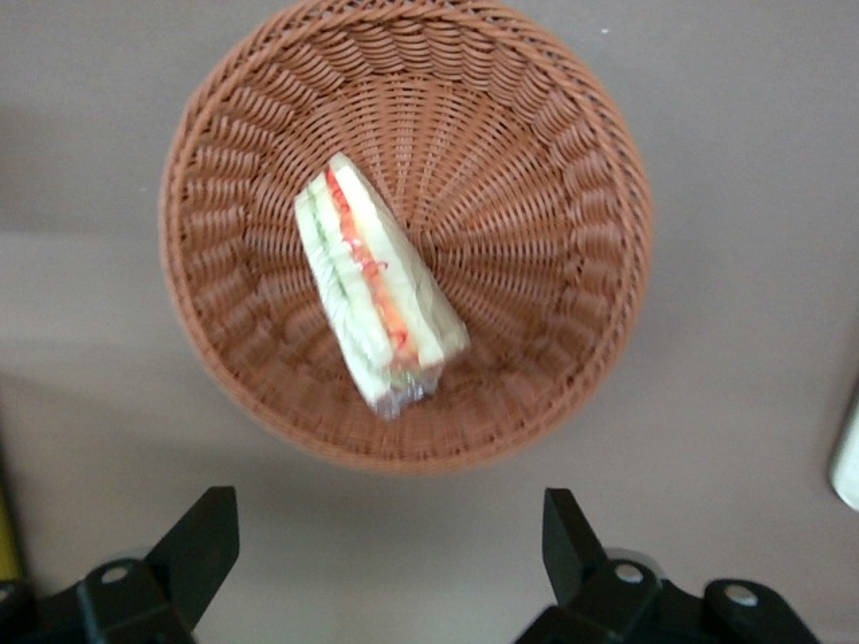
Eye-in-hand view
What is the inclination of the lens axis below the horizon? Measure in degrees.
72
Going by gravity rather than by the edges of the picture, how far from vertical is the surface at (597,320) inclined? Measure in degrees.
29
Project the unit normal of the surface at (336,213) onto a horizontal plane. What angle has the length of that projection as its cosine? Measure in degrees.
49
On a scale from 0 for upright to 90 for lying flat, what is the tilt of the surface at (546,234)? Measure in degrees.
86
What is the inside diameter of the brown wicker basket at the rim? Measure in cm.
27.8
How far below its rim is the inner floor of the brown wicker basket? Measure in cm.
4.4
